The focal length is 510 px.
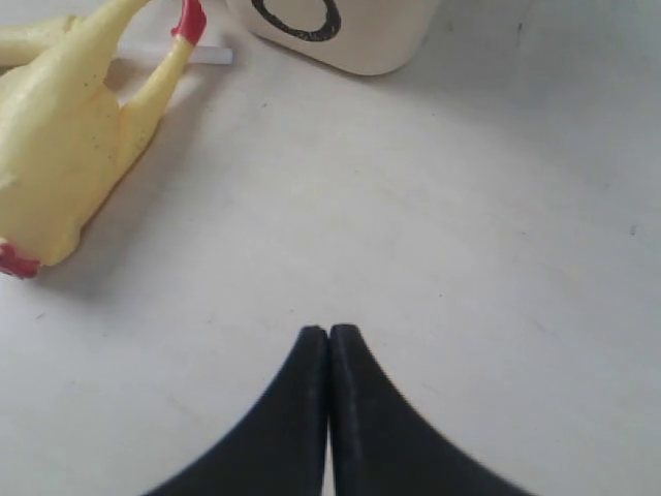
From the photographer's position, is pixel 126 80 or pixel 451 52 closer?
pixel 126 80

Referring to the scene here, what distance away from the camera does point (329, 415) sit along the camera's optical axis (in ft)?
0.339

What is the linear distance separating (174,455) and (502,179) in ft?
0.913

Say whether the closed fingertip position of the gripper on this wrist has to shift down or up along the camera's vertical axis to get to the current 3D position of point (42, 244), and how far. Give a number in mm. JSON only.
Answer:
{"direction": "up", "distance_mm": 23}

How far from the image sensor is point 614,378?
1.062 ft

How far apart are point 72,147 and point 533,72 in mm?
334

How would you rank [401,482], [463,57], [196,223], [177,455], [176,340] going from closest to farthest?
[401,482] < [177,455] < [176,340] < [196,223] < [463,57]

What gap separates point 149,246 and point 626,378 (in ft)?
1.031

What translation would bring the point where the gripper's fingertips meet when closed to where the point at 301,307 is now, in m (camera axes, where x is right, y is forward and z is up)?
(-0.017, 0.202, -0.018)

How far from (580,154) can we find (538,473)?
22.3 cm

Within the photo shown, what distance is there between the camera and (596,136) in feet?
1.272

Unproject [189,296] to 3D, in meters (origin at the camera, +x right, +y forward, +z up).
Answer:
(-0.087, 0.319, -0.042)

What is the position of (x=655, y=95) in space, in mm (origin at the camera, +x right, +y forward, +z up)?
(258, 407, 105)

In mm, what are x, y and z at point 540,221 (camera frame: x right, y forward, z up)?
(148, 358, 5)

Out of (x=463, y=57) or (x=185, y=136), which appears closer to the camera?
(x=185, y=136)

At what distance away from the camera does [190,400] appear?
0.298 meters

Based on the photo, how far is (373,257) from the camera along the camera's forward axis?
0.338 meters

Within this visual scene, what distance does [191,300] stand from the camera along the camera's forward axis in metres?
0.318

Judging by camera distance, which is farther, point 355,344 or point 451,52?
point 451,52

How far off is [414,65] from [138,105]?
0.205 metres

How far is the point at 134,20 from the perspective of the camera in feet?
1.269

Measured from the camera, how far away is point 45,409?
0.950 ft

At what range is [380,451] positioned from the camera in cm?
6.9

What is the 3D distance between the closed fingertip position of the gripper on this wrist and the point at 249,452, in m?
0.052

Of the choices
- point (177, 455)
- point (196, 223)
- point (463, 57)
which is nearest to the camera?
point (177, 455)

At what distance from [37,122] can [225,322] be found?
151mm

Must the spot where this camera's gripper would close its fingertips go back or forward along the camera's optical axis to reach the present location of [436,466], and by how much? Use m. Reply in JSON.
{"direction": "back", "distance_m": 0.055}
